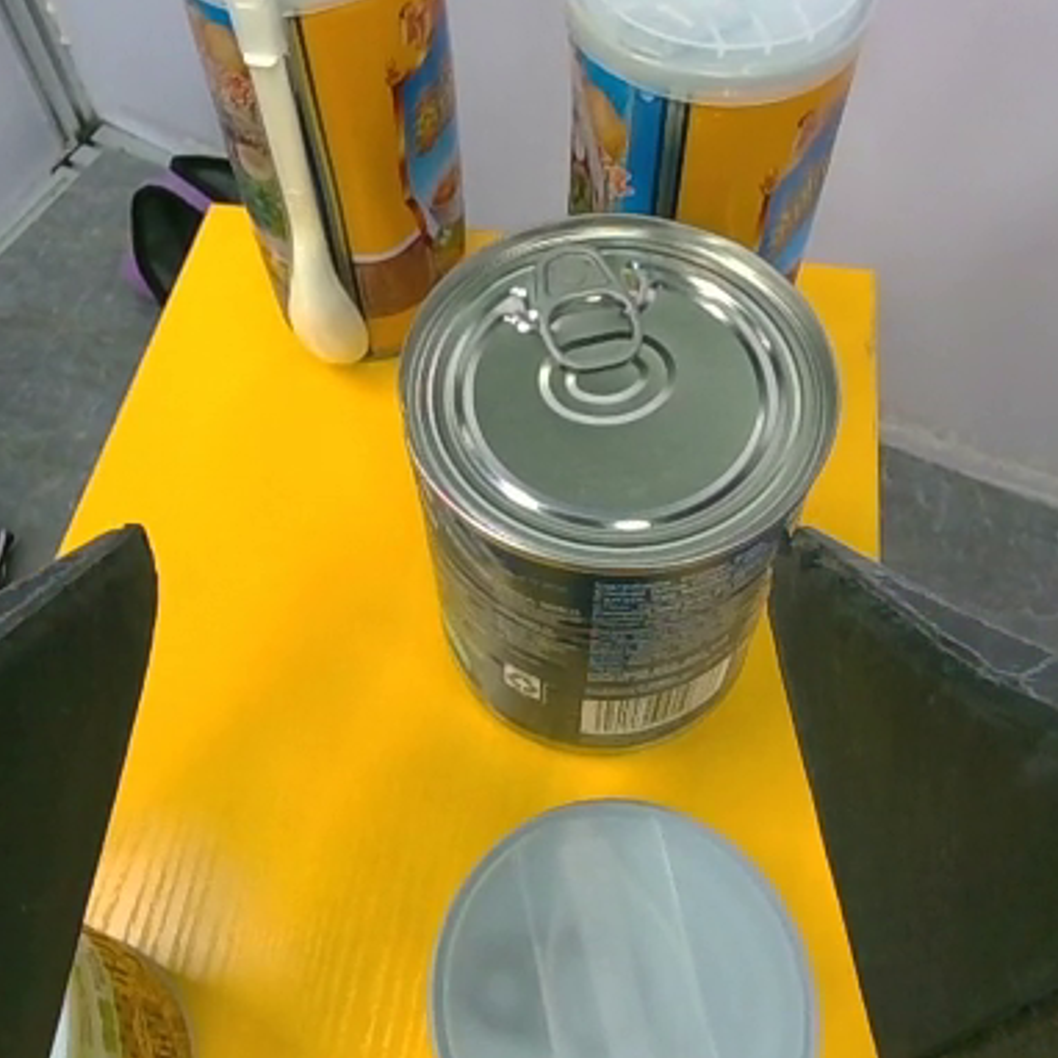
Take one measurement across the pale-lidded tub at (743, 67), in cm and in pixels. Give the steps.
True size ~ 6.4 cm
Edge pixels: (570, 18), (847, 97)
Apparent size = sqrt((847 - 570)**2 + (97 - 18)**2) = 288 px
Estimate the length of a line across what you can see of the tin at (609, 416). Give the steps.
True size ~ 12.8 cm
Edge pixels: (491, 708), (686, 228)
Apparent size = sqrt((686 - 491)**2 + (708 - 228)**2) = 518 px
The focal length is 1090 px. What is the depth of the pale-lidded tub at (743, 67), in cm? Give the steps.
Distance = focal length * true size / apparent size = 1090 * 6.4 / 288 = 24.2 cm
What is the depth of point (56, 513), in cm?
74.0
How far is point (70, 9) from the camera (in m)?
0.872
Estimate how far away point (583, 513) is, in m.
0.200
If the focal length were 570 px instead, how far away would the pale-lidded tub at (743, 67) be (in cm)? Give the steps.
Distance = focal length * true size / apparent size = 570 * 6.4 / 288 = 12.7 cm
